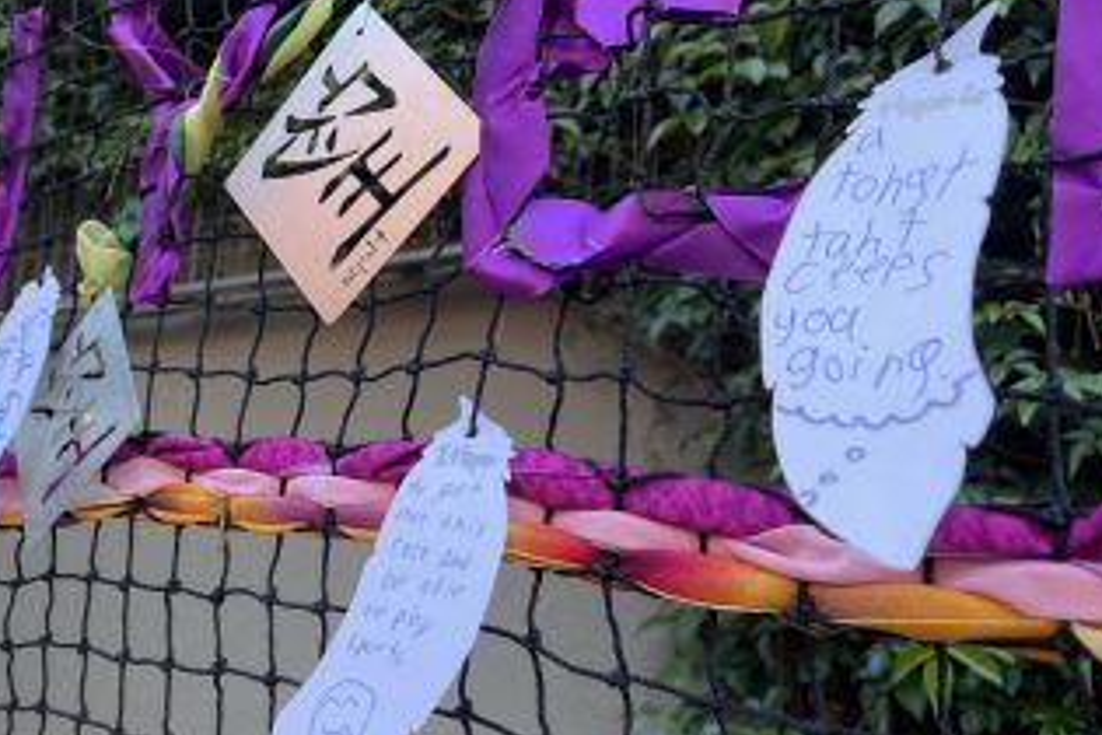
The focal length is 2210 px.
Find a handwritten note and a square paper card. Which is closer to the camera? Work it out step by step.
Handwritten note: at (886, 302), depth ~ 69.4 cm
Square paper card: at (355, 162), depth ~ 91.0 cm
Depths: 69.4 < 91.0
Closer to the camera: handwritten note
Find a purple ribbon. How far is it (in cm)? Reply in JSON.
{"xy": [232, 54], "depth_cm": 100.5}
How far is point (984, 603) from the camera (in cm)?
72.3
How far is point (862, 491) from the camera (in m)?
0.68
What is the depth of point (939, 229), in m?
0.69
